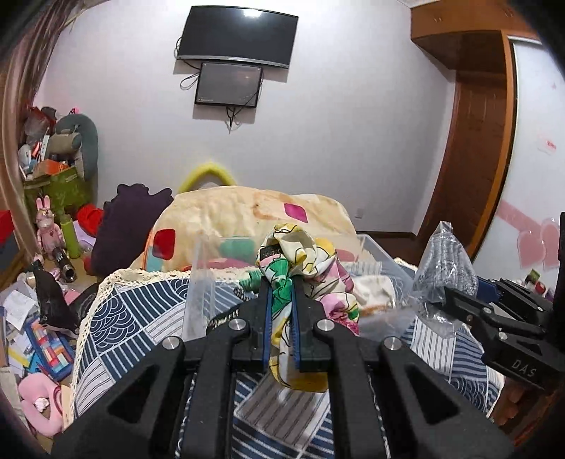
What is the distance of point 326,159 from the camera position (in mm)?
1584

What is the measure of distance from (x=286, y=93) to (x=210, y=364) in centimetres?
155.5

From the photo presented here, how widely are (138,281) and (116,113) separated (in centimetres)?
147.9

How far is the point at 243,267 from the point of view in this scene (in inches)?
12.10

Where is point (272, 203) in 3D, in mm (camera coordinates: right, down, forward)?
(-40, -92, 781)

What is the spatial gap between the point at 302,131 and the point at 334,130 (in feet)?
0.839

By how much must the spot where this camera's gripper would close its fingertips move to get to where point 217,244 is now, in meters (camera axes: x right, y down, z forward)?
(-0.087, -0.014, 0.149)

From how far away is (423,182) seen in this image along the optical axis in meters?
1.933

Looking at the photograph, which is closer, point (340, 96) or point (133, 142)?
point (133, 142)

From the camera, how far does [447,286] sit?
0.388 ft

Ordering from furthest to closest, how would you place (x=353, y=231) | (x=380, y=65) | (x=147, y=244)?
(x=380, y=65) → (x=353, y=231) → (x=147, y=244)

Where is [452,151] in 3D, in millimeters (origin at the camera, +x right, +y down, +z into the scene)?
(1717, -781, 1596)

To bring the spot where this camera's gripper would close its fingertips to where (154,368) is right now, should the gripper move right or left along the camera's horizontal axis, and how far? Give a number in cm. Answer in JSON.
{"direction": "left", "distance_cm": 4.3}

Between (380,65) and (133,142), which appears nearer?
(133,142)

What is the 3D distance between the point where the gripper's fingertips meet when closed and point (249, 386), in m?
0.133

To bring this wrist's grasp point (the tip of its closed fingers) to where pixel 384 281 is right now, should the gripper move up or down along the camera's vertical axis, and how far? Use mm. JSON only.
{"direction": "down", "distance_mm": 32}

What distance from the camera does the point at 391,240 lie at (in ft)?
7.012

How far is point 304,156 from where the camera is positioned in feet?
5.027

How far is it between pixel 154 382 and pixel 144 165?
160.7cm

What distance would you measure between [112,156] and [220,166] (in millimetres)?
844

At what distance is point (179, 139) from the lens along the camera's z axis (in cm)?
125.3

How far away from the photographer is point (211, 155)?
136.9 centimetres

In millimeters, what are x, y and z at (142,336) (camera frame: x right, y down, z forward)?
(-169, 129, 196)

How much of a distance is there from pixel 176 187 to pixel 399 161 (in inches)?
74.79

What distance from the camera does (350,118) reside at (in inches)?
57.27

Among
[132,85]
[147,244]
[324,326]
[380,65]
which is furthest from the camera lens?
[380,65]

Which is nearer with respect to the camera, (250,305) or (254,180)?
(250,305)
